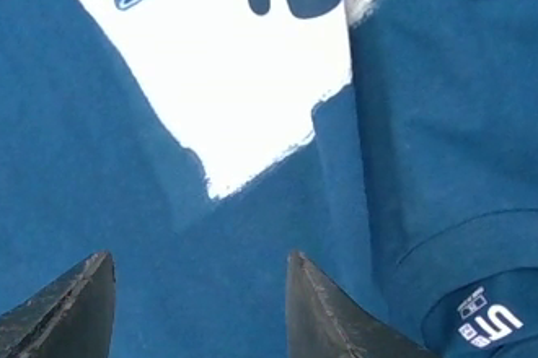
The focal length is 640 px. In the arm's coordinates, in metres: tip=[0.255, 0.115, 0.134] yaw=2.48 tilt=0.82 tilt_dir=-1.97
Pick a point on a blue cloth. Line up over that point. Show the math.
Blue cloth: at (509, 189)
Where the gripper would land: (287, 210)
Offset right in the image ~ 0.083 m
Offset up in the image ~ 0.011 m
Image right, in the arm's axes = (cos(yaw), sin(yaw)) = (cos(2.48), sin(2.48)) = (-0.789, 0.614)
Image up, in the arm's axes = (-sin(yaw), cos(yaw)) = (-0.614, -0.789)
Move = offset right * image right + offset up * image up = 0.083 * (-0.789, 0.614) + 0.011 * (-0.614, -0.789) = (-0.072, 0.042) m
Goal = tip + move = (0.255, 0.115) + (-0.072, 0.042) = (0.183, 0.157) m
Length of the move = sqrt((-0.072)**2 + 0.042**2) = 0.083 m
Lined up to begin with (within 0.02 m)? 0.083 >= 0.02, so no
